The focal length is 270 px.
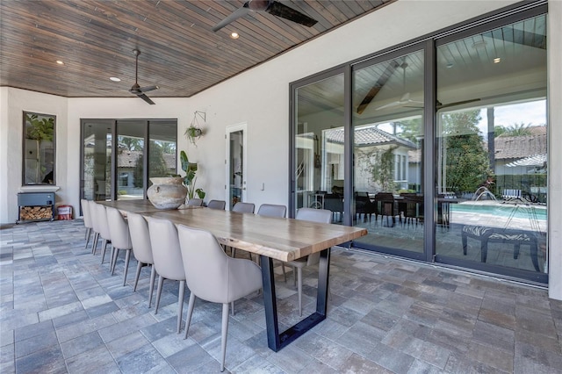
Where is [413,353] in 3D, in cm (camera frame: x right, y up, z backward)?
(81, -103, -165)

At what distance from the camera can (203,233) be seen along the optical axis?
1.54 metres

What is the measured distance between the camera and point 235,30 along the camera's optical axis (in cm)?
401

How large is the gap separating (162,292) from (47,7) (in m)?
3.95

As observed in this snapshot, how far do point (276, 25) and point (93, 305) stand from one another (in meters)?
4.04

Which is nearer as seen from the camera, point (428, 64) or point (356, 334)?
point (356, 334)

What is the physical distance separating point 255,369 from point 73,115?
27.7ft

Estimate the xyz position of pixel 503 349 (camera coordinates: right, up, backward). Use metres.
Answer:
(1.40, -1.03, -1.69)

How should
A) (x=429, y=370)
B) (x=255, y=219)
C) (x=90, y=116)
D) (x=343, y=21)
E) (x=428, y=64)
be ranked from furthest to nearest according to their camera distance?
(x=90, y=116), (x=343, y=21), (x=428, y=64), (x=255, y=219), (x=429, y=370)

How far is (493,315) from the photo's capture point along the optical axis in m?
2.11

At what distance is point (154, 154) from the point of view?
7.52m

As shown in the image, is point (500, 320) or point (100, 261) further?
point (100, 261)

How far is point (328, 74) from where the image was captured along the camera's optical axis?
420cm

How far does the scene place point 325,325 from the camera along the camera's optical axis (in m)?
1.98

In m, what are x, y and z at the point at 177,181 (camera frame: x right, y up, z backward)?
(-1.32, 0.07, -3.43)

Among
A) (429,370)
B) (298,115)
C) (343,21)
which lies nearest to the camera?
(429,370)

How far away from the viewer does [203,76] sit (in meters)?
5.89

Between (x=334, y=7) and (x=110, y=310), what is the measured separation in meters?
4.21

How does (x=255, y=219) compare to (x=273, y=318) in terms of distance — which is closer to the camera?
(x=273, y=318)

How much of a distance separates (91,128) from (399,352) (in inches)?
342

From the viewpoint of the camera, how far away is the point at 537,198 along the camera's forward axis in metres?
2.84

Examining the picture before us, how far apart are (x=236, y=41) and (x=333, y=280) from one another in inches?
154

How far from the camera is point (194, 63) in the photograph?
5230 millimetres
